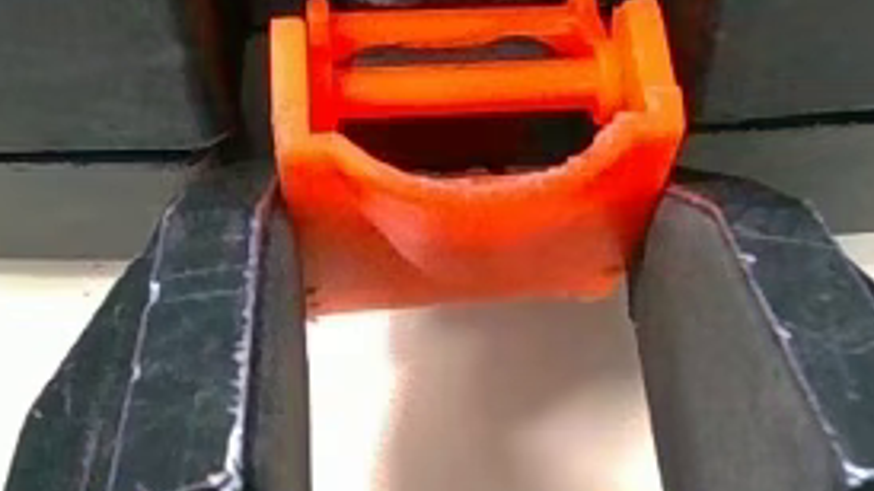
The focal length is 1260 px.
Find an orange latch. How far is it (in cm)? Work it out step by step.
Pixel: (393, 237)
Endpoints: (277, 158), (682, 139)
Apparent size = sqrt((682 - 277)^2 + (158 - 139)^2) = 405 px
Physical size ≈ 2.8 cm
Depth = focal length * physical size / apparent size = 1260 * 2.8 / 405 = 8.7 cm
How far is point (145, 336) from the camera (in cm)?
7.4
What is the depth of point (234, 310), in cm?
7.6
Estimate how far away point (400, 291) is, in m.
0.10
